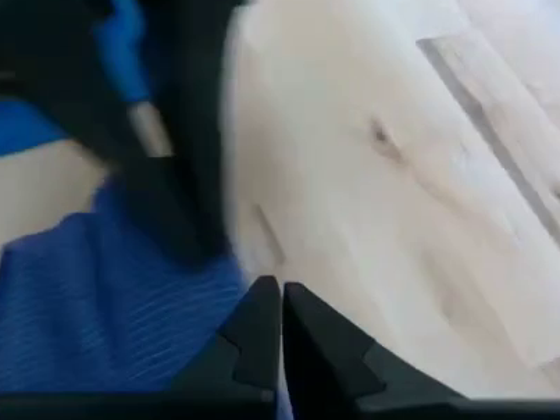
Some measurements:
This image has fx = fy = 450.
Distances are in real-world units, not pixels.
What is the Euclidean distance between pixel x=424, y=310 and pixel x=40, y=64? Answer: 15.2 cm.
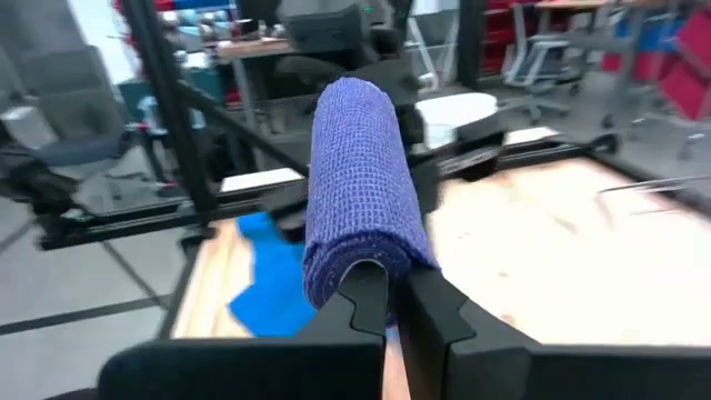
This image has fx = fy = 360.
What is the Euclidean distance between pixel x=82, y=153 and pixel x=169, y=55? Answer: 243.1 cm.
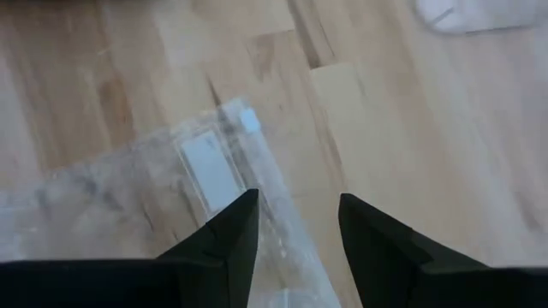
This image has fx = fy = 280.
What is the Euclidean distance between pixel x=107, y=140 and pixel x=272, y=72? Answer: 11.0 cm.
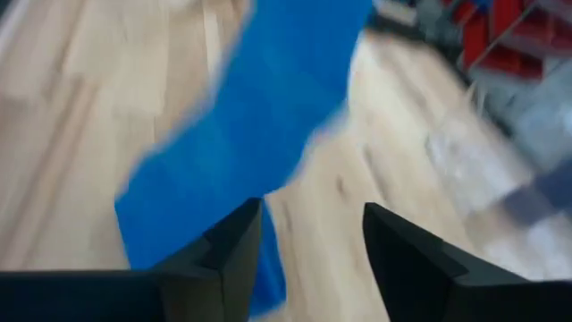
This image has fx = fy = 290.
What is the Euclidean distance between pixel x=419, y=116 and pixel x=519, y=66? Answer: 325.3 cm.
